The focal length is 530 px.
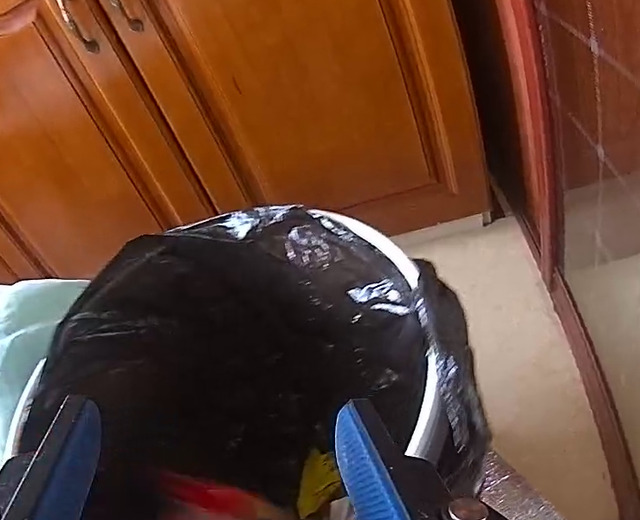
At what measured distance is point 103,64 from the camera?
2.238ft

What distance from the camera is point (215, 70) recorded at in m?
0.71

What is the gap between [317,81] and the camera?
2.406 feet

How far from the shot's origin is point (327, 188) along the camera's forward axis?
85.9 centimetres

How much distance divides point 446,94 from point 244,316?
0.57 m

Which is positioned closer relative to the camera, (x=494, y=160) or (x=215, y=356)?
(x=215, y=356)

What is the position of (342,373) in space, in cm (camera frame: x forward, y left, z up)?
(31.7, -1.5, -6.8)

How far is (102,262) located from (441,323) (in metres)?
0.88

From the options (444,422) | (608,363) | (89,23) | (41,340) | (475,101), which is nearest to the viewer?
(444,422)

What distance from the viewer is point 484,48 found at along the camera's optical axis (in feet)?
2.42

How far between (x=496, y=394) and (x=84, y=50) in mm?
758

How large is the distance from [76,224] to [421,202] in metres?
0.60

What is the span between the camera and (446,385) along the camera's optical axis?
16.3 cm

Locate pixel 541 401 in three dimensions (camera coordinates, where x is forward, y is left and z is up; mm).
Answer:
(679, -314, -190)

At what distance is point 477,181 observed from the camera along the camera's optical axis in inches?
33.83

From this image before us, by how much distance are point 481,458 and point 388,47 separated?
0.66 m

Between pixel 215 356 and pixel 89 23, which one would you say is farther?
pixel 89 23

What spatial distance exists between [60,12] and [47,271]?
52.8 cm

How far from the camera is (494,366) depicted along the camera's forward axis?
2.444 feet

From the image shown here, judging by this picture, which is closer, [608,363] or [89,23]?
[608,363]

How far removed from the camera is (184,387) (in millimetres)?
306

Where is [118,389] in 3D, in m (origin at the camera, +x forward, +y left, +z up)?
(0.271, 0.109, -0.072)

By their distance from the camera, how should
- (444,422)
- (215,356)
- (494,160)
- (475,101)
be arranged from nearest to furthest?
(444,422) → (215,356) → (475,101) → (494,160)
